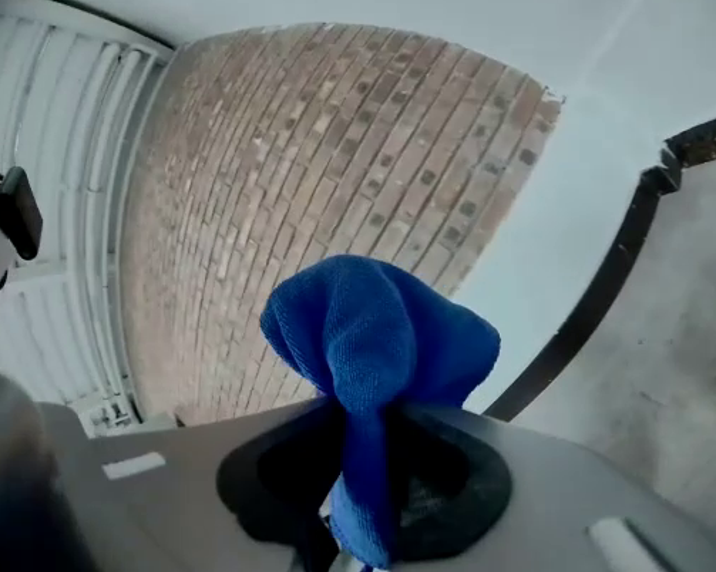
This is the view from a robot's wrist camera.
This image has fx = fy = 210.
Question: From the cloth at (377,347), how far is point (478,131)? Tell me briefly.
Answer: Around 57.4 cm.

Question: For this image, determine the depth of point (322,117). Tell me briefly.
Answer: Point (322,117) sits about 52.5 cm away.

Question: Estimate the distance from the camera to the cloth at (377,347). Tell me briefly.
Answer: 9.0 cm, roughly.

